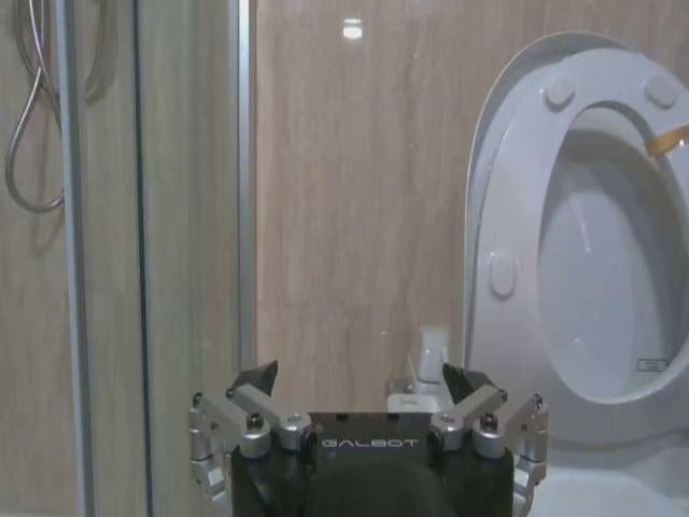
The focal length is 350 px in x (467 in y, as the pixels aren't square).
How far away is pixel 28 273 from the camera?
0.80 metres

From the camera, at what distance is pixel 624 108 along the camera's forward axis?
46.6cm

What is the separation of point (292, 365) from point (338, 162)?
0.35 metres

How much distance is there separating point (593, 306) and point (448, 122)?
0.41 meters

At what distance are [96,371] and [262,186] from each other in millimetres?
474

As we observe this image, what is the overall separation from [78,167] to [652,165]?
2.328ft

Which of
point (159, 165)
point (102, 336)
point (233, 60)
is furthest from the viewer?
point (233, 60)

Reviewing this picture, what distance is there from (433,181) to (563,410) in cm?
45.3

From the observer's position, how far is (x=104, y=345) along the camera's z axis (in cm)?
35.9

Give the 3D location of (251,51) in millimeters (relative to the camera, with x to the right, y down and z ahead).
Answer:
(-200, -344, 751)

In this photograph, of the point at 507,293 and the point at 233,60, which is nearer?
the point at 507,293

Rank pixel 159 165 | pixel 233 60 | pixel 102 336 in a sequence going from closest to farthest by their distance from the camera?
pixel 102 336
pixel 159 165
pixel 233 60

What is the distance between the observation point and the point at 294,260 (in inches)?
30.44

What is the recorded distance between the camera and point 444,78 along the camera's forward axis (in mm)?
773

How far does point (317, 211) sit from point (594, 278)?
1.709 feet

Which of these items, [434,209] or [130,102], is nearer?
[130,102]

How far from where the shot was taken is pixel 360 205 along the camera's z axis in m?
0.78

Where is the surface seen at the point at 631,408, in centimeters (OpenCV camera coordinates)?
(35.1, 13.2, 41.7)

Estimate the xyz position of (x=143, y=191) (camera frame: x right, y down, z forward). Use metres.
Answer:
(-0.235, -0.064, 0.408)

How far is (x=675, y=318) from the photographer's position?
48.3 centimetres

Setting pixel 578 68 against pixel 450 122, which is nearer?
pixel 578 68

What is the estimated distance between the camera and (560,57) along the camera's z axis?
0.54 meters

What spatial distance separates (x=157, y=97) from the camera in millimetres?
448
